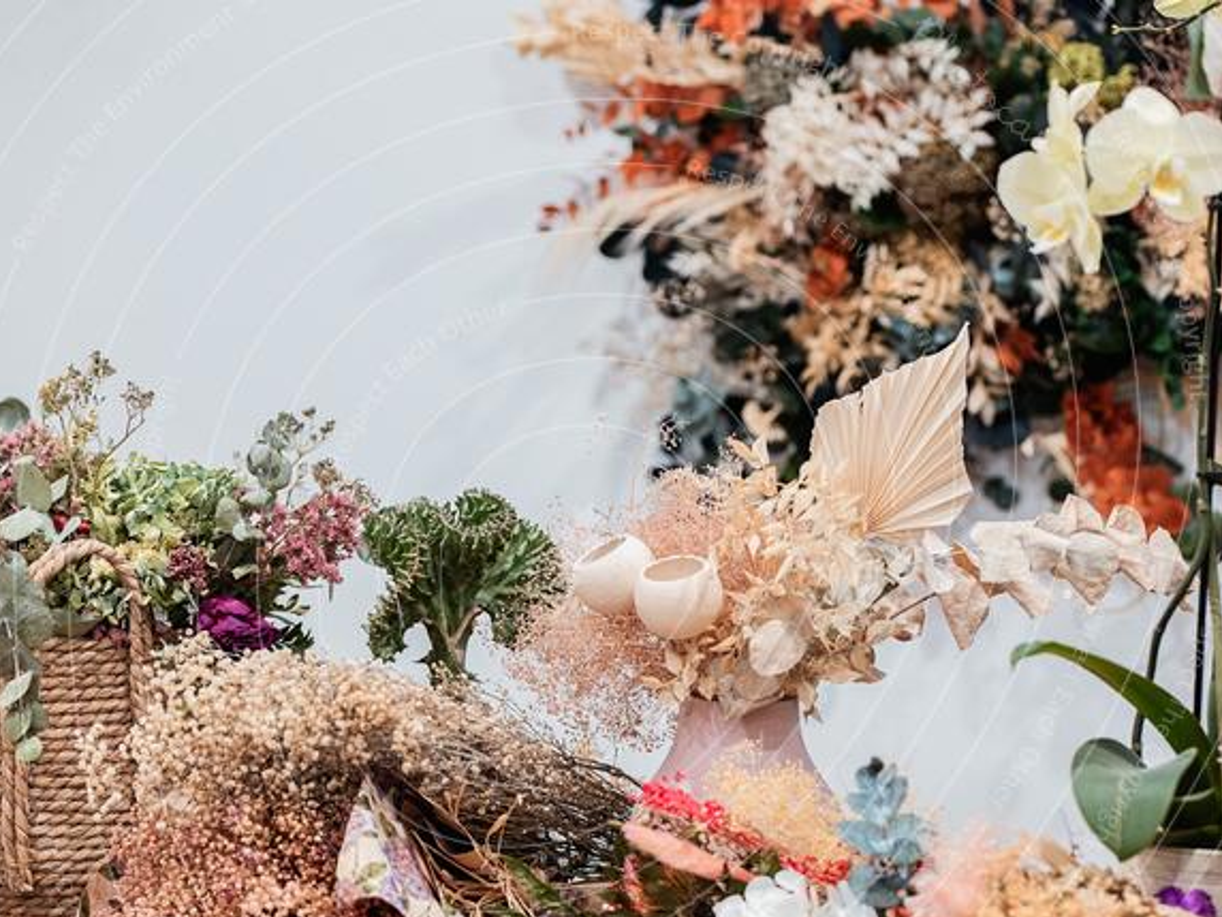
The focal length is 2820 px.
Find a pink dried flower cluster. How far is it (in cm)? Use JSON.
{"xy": [278, 845], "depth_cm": 218.7}
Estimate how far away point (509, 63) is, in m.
2.978
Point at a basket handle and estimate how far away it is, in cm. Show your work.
Position in the image: (137, 670)
Endpoints: (5, 879), (116, 550)
Apparent span = √((116 − 5)² + (879 − 550)²) = 347 px
Actual span ≈ 28.7 cm
Distance from the camera = focal length × actual span / apparent span = 2820 × 28.7 / 347 = 233.2 cm
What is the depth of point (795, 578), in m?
2.212
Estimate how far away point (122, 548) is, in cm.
234.4
